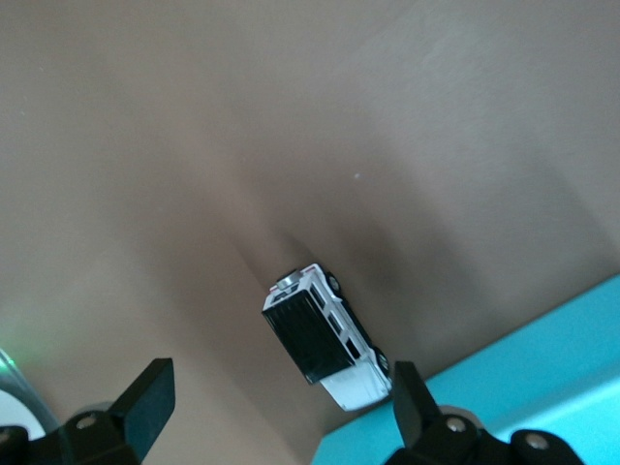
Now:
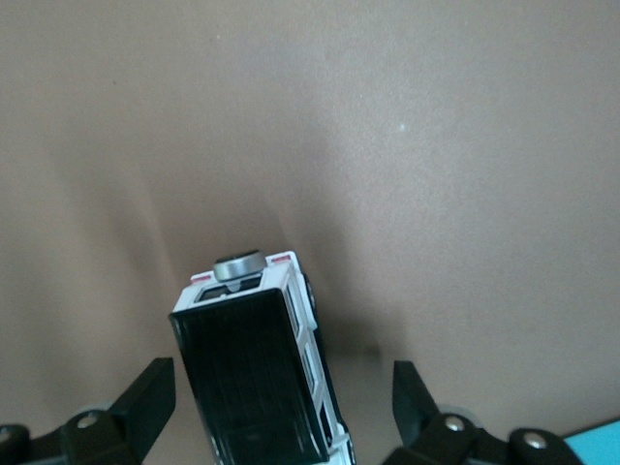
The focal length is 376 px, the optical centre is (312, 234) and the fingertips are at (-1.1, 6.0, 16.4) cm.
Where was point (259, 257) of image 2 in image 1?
[296, 273]
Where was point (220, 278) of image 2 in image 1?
[281, 288]
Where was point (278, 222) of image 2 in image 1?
[306, 247]
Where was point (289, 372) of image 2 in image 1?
[322, 328]
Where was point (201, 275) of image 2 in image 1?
[276, 286]
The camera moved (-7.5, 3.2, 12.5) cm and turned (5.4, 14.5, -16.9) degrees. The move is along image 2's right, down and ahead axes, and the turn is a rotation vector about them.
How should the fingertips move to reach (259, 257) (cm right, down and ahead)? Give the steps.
Match in image 1: (296, 273)
Lens distortion: small
Without the rotation = (296, 273) rotated by (-5.4, -14.5, 16.9) degrees = (181, 290)
Disparity in x = 181 − 259 = -78 px
Pixels from centre = 181 − 312 = -131 px
Depth = (focal length × move right − pixels from centre × move ahead) / disparity = (376 × (-7.5) − (-131) × 12.5) / (-78) = (-2820 − (-1637.5)) / (-78) = -1182.5 / (-78) = 15.2 cm
Right of the camera = (x − centre x) × depth / focal length = (259 − 312) × 15.2 / 376 = -2.1 cm
Down from the camera = (y − centre y) × depth / focal length = (257 − 234) × 15.2 / 376 = 0.9 cm
From the fingertips = (right, down, depth) − fingertips = (-2.1, 0.9, 15.2) − (-1.1, 6.0, 16.4) = (-1.0, -5.1, -1.2) cm
Between the fingers? no
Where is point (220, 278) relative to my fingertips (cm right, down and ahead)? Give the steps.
Match in image 1: (281, 288)
Lens distortion: small
Without the rotation = (281, 288) rotated by (-5.4, -14.5, 16.9) degrees = (159, 302)
Disparity in x = 159 − 220 = -61 px
Pixels from centre = 159 − 312 = -153 px
Depth = (focal length × move right − pixels from centre × move ahead) / disparity = (376 × (-7.5) − (-153) × 12.5) / (-61) = (-2820 − (-1912.5)) / (-61) = -907.5 / (-61) = 14.9 cm
Right of the camera = (x − centre x) × depth / focal length = (220 − 312) × 14.9 / 376 = -3.6 cm
Down from the camera = (y − centre y) × depth / focal length = (278 − 234) × 14.9 / 376 = 1.7 cm
From the fingertips = (right, down, depth) − fingertips = (-3.6, 1.7, 14.9) − (-1.1, 6.0, 16.4) = (-2.5, -4.3, -1.5) cm
Between the fingers? no
